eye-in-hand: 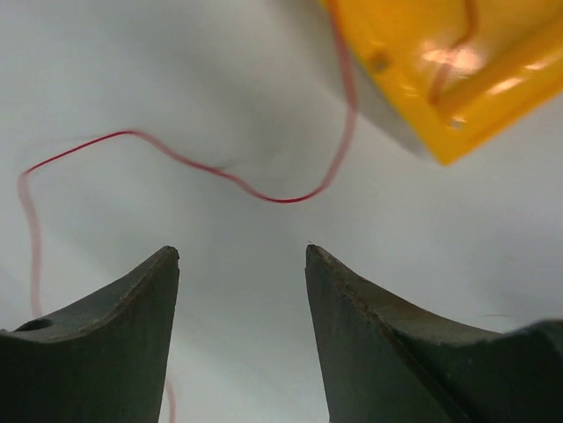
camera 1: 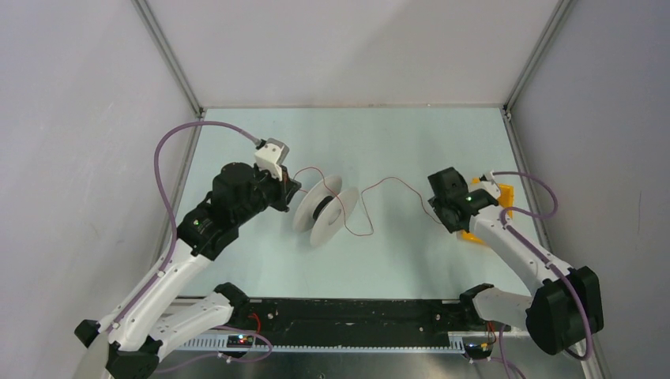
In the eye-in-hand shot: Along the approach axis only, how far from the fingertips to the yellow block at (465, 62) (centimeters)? 9.6 cm
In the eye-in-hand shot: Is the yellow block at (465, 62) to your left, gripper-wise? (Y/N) N
